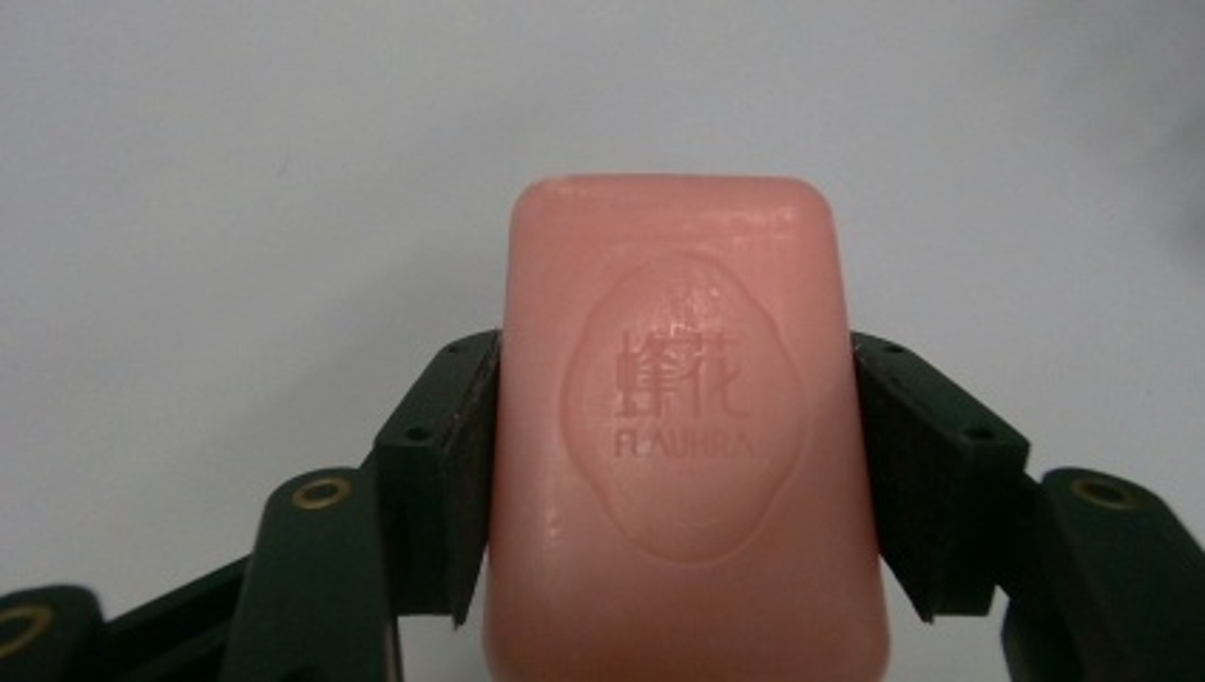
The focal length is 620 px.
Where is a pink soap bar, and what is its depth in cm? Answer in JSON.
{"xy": [683, 552], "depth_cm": 7.1}
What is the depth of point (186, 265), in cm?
16.7
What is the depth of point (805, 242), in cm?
8.3
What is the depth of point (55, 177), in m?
0.176
